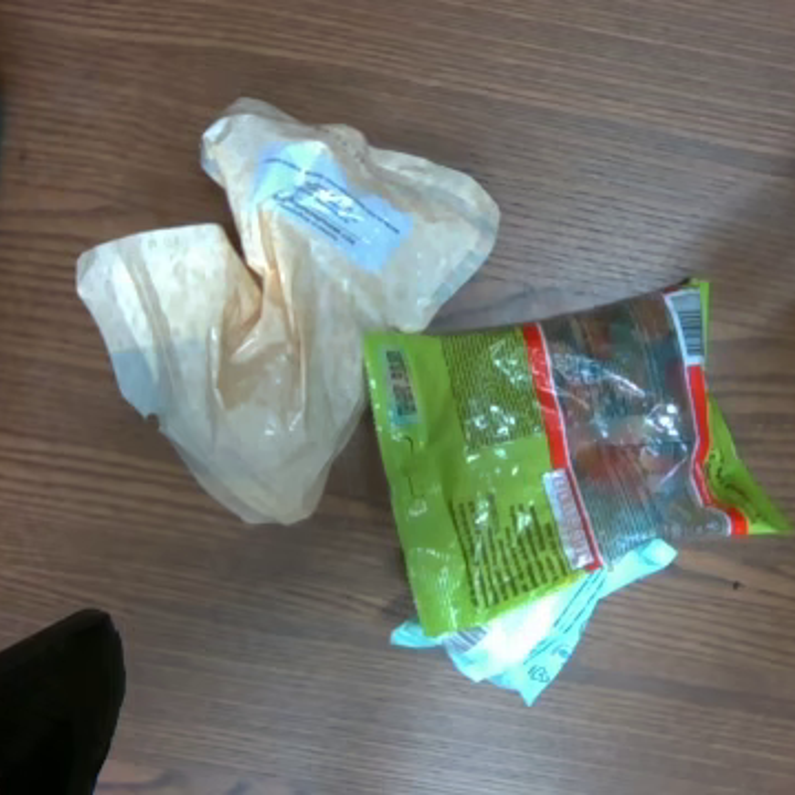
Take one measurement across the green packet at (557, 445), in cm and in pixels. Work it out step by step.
Physical size ~ 16.1 cm
Opposite edges: (392, 489), (712, 404)
Size in pixels = sqrt((712 - 392)**2 + (489 - 404)**2) = 331 px
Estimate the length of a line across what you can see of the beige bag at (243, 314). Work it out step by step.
Physical size ~ 16.0 cm
Opposite edges: (164, 432), (363, 140)
Size in pixels = sqrt((363 - 164)**2 + (432 - 140)**2) = 353 px
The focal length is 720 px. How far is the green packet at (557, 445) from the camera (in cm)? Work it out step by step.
Depth = focal length * physical size / size in pixels = 720 * 16.1 / 331 = 35.0 cm
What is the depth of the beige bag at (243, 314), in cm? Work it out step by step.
Depth = focal length * physical size / size in pixels = 720 * 16.0 / 353 = 32.6 cm
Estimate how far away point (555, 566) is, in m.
0.327
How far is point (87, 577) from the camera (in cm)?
36.7
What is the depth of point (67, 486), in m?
0.363
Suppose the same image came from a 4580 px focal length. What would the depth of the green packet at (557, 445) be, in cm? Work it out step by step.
Depth = focal length * physical size / size in pixels = 4580 * 16.1 / 331 = 222.8 cm
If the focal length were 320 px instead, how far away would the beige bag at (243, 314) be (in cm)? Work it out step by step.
Depth = focal length * physical size / size in pixels = 320 * 16.0 / 353 = 14.5 cm
